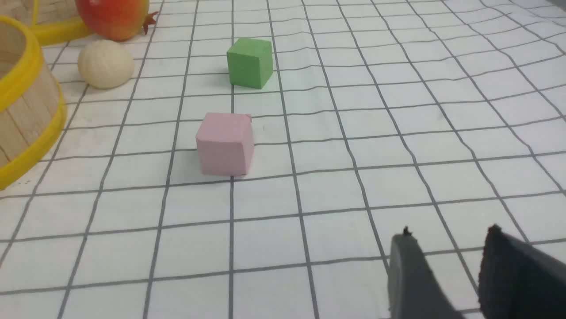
- depth to point (481, 209): 10.8 inches
- Euclidean point (537, 239)–point (394, 159): 4.3 inches
- point (116, 262) depth estimate: 10.2 inches
